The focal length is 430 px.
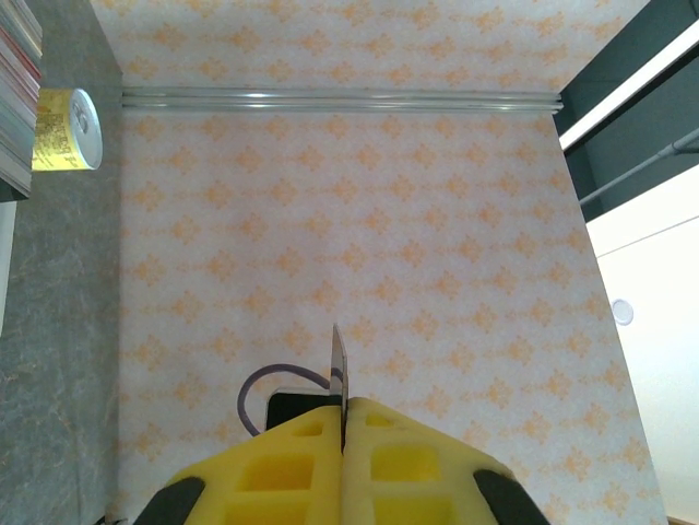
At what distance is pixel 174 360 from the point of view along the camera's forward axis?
723 millimetres

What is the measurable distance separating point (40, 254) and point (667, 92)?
135.97 inches

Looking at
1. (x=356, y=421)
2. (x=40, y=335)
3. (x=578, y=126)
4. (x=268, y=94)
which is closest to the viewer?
(x=356, y=421)

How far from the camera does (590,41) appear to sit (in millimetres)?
840

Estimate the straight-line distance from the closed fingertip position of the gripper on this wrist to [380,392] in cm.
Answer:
70.9

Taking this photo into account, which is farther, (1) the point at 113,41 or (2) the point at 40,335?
(1) the point at 113,41

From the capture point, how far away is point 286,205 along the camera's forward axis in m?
0.836

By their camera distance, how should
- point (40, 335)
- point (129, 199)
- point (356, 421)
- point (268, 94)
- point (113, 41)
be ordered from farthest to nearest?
point (268, 94), point (129, 199), point (113, 41), point (40, 335), point (356, 421)

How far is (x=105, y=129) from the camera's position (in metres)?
0.660

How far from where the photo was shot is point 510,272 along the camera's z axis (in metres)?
0.880

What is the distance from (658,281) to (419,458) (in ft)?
8.375

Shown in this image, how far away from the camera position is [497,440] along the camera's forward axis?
0.785 m

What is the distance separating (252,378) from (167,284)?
22.5 cm

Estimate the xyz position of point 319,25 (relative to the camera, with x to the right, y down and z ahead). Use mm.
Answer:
(-42, -406, 730)

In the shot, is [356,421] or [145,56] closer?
[356,421]

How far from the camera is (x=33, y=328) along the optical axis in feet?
1.343

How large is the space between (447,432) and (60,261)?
0.660 metres

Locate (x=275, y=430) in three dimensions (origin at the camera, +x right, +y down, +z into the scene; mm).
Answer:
(-12, 30, 77)

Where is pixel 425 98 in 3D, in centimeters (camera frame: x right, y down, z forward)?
(17.6, -35.6, 92.8)

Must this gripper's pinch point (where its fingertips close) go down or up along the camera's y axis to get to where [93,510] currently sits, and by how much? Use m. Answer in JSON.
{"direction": "down", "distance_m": 0.267}

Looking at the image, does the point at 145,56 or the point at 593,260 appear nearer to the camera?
the point at 145,56

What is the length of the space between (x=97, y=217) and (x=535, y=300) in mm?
798

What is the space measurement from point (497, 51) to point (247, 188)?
56.1 centimetres

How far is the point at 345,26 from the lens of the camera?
739 millimetres

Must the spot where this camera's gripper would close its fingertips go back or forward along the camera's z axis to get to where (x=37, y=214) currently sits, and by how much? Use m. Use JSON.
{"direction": "forward", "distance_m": 0.337}

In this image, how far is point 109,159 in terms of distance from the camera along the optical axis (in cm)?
67.4

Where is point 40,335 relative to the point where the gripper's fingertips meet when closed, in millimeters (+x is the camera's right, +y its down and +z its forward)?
(-303, 36, 329)
